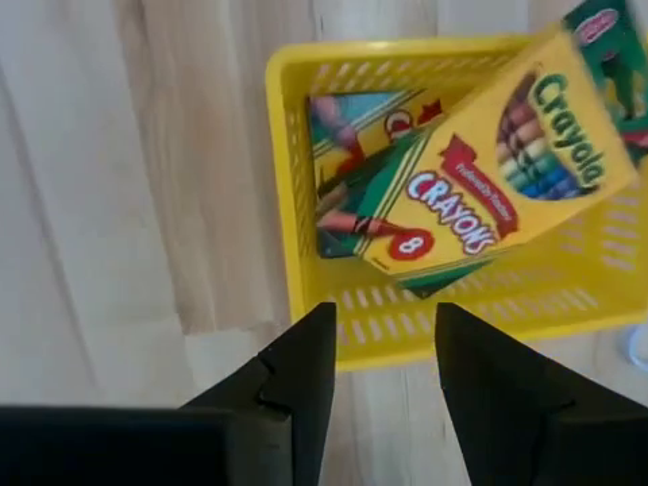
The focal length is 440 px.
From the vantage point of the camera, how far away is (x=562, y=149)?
0.142 m

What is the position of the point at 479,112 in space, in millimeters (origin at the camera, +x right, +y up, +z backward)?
(48, 40, -132)

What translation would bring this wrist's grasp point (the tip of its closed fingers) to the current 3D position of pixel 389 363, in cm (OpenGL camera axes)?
(0.9, -2.7, -5.7)

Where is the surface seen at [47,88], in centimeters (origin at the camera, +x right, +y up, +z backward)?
(-10.8, 6.1, -17.7)

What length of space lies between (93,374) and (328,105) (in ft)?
0.543

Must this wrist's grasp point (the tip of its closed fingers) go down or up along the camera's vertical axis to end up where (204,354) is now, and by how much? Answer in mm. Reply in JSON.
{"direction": "down", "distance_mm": 35}

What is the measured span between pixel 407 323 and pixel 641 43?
0.126 m

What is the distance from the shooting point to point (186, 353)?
0.215m

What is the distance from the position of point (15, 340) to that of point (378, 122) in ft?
0.615

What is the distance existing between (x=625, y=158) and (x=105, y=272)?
0.214 metres

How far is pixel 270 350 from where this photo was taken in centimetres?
7.6

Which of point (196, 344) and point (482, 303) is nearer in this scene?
point (482, 303)

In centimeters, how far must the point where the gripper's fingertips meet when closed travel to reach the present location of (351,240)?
5.8

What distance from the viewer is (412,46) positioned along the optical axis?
0.132m

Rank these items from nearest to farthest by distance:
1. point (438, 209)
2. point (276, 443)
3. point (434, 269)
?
point (276, 443)
point (438, 209)
point (434, 269)

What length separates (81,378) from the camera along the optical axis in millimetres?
211

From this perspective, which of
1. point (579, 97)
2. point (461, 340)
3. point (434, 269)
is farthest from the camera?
point (434, 269)

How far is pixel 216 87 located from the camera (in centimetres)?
18.5

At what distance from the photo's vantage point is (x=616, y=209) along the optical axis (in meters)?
0.181

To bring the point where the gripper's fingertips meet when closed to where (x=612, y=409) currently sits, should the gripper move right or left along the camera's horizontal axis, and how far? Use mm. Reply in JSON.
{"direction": "right", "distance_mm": 22}

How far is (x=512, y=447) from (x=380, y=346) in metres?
0.105

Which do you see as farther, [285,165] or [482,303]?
[482,303]

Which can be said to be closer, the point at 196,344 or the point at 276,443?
the point at 276,443

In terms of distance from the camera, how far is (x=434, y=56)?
13.5 centimetres

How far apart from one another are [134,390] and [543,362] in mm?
202

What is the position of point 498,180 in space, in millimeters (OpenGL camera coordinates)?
(60, 22, -148)

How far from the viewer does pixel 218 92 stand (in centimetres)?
18.5
